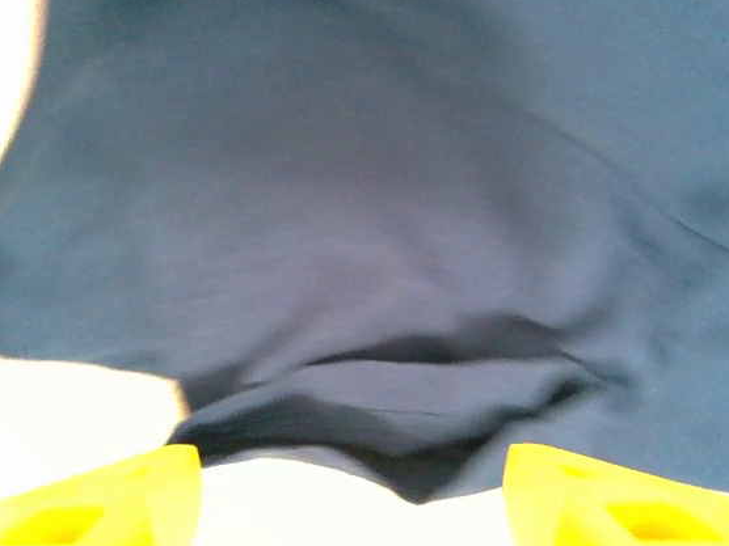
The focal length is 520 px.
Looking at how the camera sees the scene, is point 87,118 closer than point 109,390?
Yes

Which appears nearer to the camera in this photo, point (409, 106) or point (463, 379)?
point (409, 106)

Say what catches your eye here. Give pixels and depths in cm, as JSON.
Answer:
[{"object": "navy t-shirt", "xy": [355, 224], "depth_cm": 17.7}]

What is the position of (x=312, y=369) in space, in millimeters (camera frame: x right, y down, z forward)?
(-19, 35, 186)

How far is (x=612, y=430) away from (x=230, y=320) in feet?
0.482

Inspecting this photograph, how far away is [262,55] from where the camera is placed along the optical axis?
165 mm

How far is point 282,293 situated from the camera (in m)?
0.181

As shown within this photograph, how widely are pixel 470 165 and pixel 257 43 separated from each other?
0.080m

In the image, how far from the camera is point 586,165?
174 mm

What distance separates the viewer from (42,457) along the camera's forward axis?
0.653 feet

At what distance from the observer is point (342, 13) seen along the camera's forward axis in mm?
163

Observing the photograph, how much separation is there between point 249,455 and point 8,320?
0.103m

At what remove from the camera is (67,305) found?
18.4 cm

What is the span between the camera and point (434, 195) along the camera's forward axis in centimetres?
17.5

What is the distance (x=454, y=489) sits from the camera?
0.619ft

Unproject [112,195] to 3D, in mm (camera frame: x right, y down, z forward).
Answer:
(-87, -27, 175)

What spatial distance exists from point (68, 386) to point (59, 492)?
14.1 cm

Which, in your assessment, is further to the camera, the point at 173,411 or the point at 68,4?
the point at 173,411
